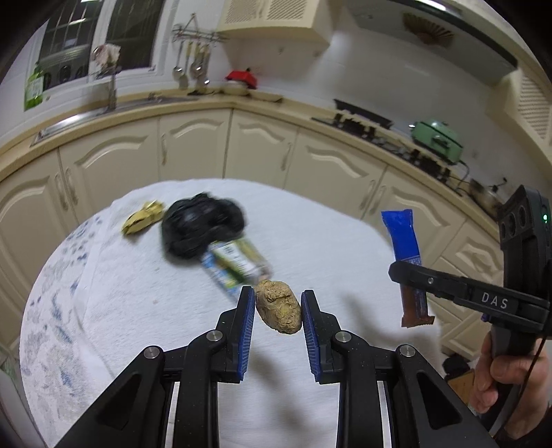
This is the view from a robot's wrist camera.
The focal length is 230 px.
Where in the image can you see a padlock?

I can't spot any padlock.

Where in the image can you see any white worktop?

column 138, row 310

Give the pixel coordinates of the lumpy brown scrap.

column 278, row 306

